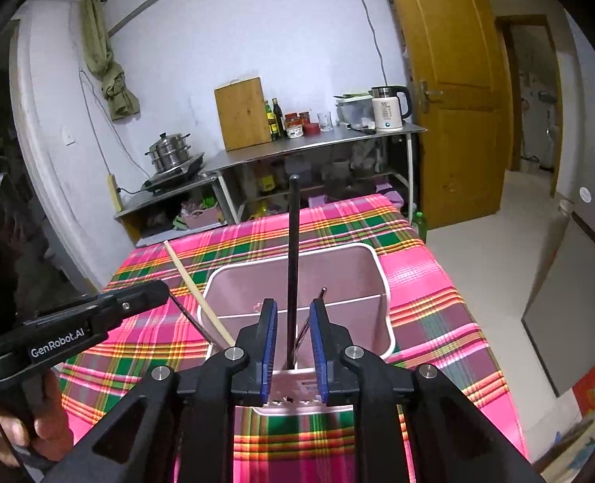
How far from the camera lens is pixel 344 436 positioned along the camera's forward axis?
0.593 feet

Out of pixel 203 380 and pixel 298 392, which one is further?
pixel 298 392

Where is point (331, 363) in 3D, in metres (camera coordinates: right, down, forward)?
(0.012, 0.042, 0.076)

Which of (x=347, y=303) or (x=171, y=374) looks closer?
(x=171, y=374)

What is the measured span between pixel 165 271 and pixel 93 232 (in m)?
0.995

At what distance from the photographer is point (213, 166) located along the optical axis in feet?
3.929

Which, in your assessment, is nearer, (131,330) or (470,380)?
(470,380)

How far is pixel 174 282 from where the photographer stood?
45.4 centimetres

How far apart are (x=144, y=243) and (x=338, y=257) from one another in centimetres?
151.9

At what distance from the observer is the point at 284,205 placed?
1672 mm

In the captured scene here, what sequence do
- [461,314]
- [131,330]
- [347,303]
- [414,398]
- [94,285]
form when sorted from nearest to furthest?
[414,398]
[347,303]
[461,314]
[131,330]
[94,285]

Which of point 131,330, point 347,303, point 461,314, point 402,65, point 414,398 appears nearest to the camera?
point 414,398

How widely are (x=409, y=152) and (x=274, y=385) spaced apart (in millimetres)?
1290

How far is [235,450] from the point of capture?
0.593 feet

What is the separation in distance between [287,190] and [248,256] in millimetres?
1135

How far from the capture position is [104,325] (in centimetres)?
9.1

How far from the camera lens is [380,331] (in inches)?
7.27

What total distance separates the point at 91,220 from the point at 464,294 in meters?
2.078

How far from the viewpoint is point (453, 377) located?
0.635 feet

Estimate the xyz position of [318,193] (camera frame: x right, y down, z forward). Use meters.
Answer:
(0.136, -0.308, 1.523)

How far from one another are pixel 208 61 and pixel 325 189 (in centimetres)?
117.7

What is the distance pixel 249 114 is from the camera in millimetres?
1349

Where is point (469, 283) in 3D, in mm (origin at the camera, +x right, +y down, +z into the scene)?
(947, 224, 1073)
